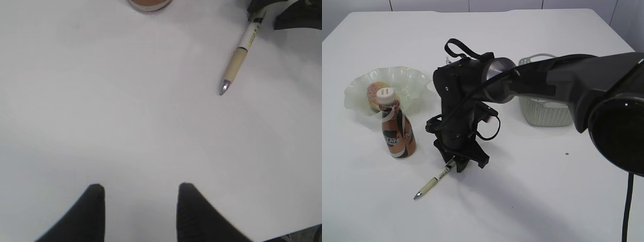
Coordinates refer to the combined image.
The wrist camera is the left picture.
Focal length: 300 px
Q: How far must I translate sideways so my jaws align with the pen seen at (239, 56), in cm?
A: Close to 10.6 centimetres right.
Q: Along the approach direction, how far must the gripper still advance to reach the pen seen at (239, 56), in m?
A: Still 0.231 metres.
